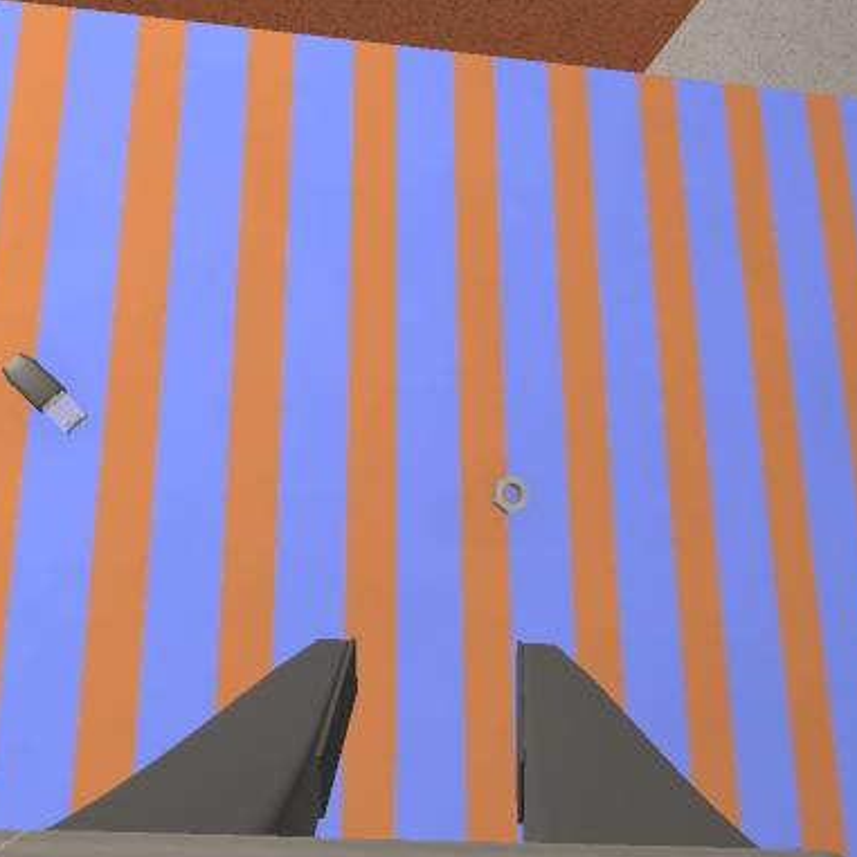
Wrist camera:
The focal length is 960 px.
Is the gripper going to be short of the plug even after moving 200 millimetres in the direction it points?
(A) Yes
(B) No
(A) Yes
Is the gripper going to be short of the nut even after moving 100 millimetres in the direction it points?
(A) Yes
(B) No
(A) Yes
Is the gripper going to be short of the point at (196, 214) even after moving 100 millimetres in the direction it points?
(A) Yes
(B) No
(A) Yes
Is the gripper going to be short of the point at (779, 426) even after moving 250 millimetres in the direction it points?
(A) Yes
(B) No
(A) Yes
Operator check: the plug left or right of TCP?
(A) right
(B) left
(B) left
